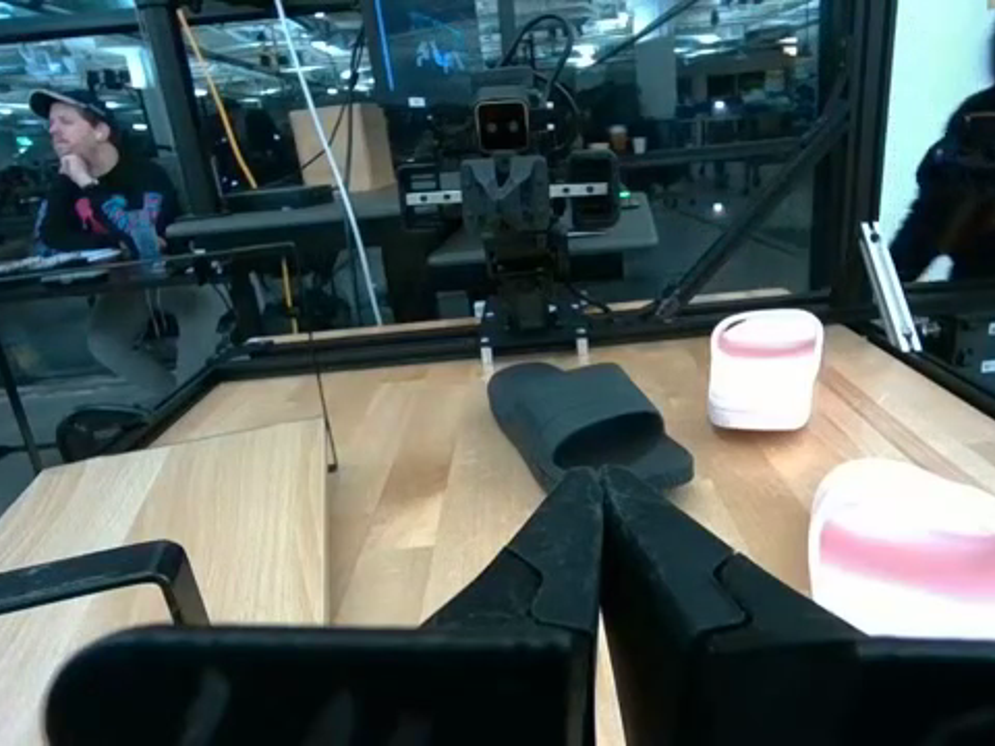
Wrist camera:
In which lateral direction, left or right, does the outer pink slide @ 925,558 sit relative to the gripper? Easy: right.
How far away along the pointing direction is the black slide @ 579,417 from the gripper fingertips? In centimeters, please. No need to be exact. Something like 34cm.
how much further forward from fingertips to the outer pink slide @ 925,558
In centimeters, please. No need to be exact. About 19cm along the axis.
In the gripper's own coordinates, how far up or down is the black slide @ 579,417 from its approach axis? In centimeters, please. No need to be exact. Move the gripper 13cm down.
